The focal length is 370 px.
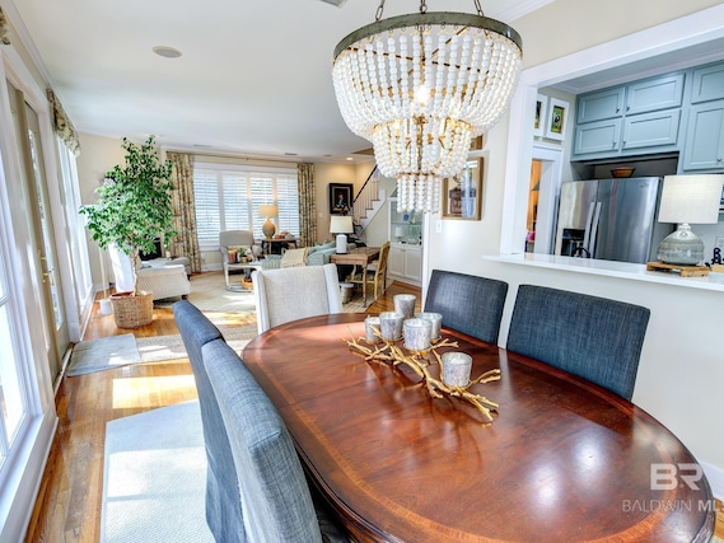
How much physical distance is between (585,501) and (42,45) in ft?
13.7

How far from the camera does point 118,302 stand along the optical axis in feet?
13.2

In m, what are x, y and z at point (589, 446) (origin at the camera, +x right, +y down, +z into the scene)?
(0.59, 0.45, 0.94)

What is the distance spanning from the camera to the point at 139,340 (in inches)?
149

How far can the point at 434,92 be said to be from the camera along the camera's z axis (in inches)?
49.7

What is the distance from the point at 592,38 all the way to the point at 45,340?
12.3 feet

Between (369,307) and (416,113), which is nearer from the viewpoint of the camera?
(416,113)

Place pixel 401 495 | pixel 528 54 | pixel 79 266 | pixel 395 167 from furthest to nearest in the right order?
pixel 79 266
pixel 528 54
pixel 395 167
pixel 401 495

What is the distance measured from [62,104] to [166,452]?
4429 mm

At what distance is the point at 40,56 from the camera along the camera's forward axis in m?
2.99

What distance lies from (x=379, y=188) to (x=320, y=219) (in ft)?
7.67

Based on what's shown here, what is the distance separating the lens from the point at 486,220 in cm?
277

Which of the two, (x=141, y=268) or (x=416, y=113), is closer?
(x=416, y=113)

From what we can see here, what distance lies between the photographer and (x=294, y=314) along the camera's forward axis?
2.29 m

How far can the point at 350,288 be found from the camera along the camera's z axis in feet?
17.8

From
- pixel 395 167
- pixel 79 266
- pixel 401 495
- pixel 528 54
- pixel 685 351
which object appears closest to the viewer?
pixel 401 495

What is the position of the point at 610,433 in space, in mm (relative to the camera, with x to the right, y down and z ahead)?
(681, 443, 1001)

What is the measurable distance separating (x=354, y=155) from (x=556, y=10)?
6.63 meters

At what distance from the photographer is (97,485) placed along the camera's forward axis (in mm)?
1828

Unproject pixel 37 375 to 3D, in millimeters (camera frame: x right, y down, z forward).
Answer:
(-1822, 586, 2069)

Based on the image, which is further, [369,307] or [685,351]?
[369,307]

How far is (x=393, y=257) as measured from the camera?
6.97m

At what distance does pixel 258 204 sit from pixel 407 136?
758 cm
